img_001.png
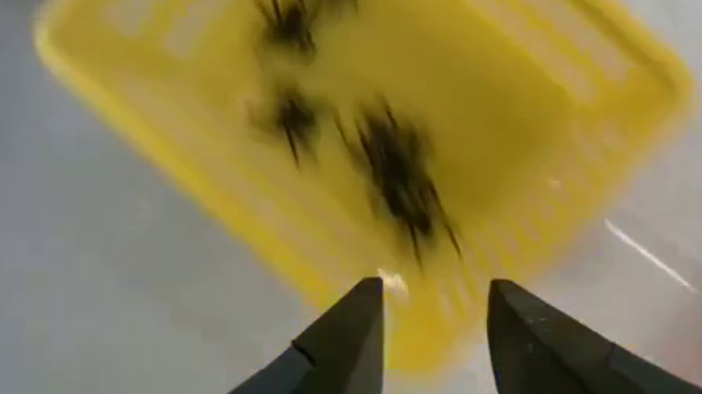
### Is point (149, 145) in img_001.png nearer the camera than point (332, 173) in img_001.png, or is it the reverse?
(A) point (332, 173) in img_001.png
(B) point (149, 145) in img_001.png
(B)

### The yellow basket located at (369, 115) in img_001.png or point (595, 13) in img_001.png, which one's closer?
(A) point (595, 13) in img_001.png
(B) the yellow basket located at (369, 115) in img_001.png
(A)

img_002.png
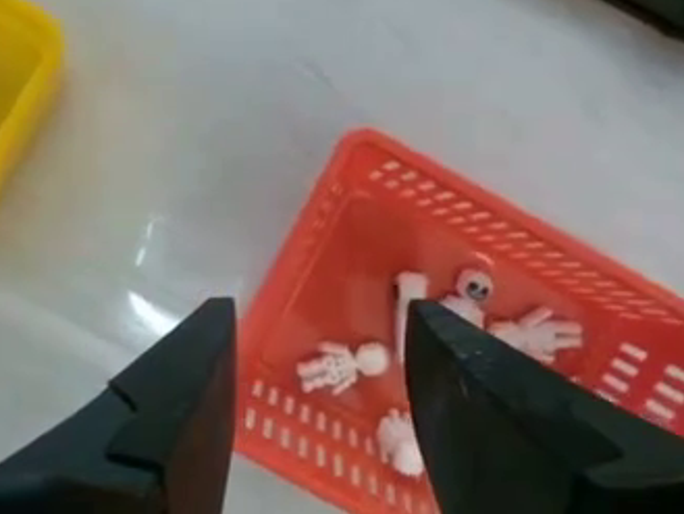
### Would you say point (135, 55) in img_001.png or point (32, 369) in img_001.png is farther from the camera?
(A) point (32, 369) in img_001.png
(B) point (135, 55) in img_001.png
(A)

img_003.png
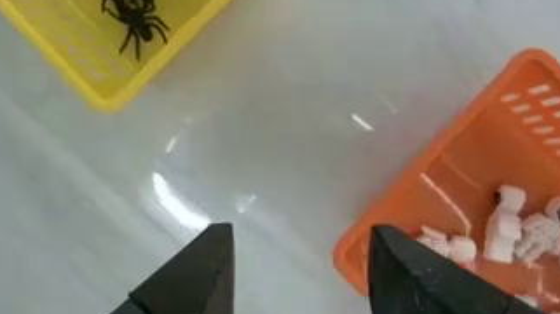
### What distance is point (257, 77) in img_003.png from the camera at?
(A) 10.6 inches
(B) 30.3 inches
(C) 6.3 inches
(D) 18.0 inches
(A)

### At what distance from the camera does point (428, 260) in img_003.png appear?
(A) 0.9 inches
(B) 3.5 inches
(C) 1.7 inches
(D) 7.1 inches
(B)

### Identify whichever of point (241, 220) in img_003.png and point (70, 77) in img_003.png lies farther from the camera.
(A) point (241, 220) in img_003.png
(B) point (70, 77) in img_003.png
(A)

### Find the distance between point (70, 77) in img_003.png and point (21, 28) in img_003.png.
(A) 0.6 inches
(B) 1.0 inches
(B)

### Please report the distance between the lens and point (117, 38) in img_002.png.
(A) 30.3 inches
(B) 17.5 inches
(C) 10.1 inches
(C)

